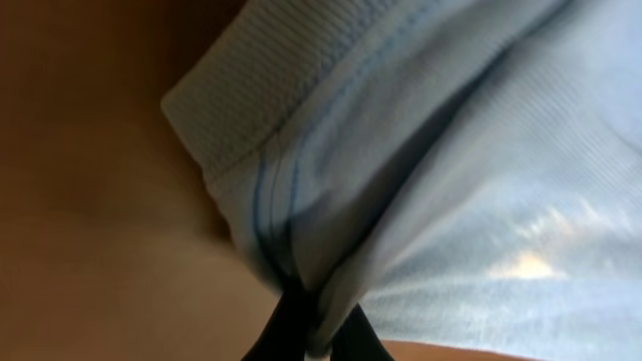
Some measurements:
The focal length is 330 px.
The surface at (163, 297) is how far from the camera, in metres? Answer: It's about 0.10 m away.
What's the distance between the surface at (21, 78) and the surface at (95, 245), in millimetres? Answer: ~44 mm
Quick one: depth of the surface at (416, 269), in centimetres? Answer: 9 cm, roughly.
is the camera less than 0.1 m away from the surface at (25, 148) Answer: yes
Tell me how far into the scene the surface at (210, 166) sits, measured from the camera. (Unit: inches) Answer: I'd say 3 in.
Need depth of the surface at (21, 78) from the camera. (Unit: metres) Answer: Estimated at 0.07 m.
